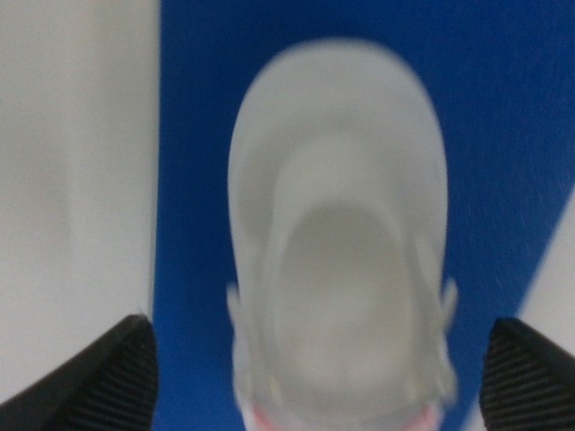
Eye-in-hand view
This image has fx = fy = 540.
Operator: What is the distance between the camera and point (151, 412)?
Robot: roughly 11.8 cm
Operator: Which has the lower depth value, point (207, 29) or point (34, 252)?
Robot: point (207, 29)
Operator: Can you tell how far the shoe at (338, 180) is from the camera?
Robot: roughly 13.3 cm
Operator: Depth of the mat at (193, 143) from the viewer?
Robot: roughly 13.1 cm
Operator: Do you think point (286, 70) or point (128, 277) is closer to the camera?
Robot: point (286, 70)
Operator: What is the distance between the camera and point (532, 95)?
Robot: roughly 12.3 cm
